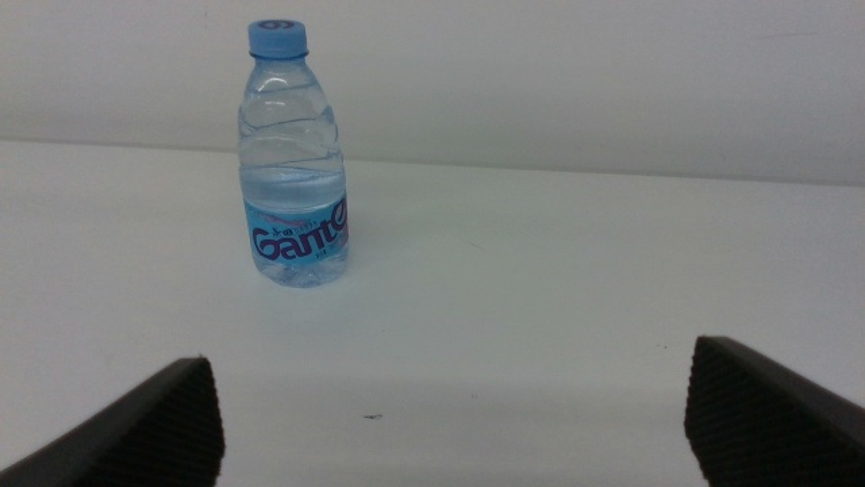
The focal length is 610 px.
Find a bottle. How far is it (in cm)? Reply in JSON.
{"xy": [292, 171], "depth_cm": 36.8}
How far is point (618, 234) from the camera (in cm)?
50.0
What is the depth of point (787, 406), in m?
0.093
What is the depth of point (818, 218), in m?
0.543
